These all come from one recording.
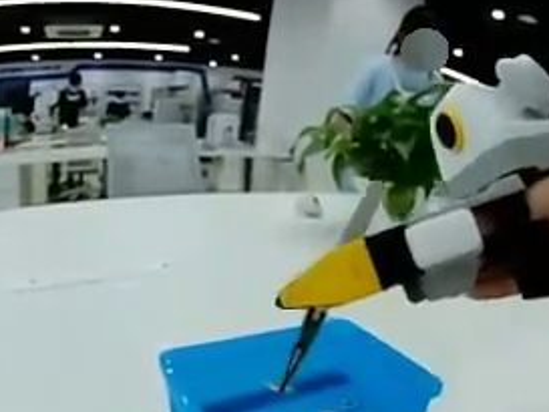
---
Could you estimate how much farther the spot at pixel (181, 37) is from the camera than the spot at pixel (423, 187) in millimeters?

by 4245 millimetres

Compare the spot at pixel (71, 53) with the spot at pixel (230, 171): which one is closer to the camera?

The spot at pixel (230, 171) is nearer the lens.

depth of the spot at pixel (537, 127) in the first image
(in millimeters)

I'd say 193 millimetres.

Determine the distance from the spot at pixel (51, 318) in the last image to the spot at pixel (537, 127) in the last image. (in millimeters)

484 millimetres or so.

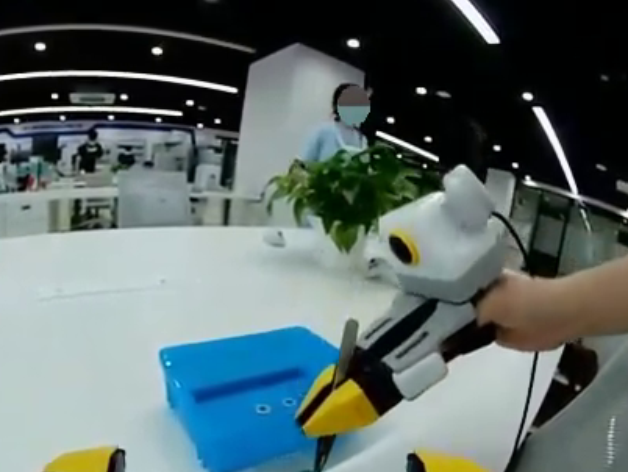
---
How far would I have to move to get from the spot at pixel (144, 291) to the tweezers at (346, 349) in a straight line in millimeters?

About 438 millimetres, straight-line.

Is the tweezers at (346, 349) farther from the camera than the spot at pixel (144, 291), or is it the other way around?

The more distant is the spot at pixel (144, 291).

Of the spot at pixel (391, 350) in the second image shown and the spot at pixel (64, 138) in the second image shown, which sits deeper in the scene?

The spot at pixel (64, 138) in the second image shown is more distant.

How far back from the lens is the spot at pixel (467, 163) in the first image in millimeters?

The spot at pixel (467, 163) in the first image sits about 220 millimetres away.

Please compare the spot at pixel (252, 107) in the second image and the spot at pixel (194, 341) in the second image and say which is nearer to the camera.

Should be the spot at pixel (194, 341) in the second image.

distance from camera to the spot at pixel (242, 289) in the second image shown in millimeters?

It's 600 millimetres away.

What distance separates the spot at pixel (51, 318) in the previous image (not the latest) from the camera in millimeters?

About 422 millimetres.

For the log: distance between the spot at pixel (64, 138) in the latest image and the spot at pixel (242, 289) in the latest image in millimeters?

roughly 5243 millimetres

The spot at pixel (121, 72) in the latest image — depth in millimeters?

Somewhere near 3716 millimetres.

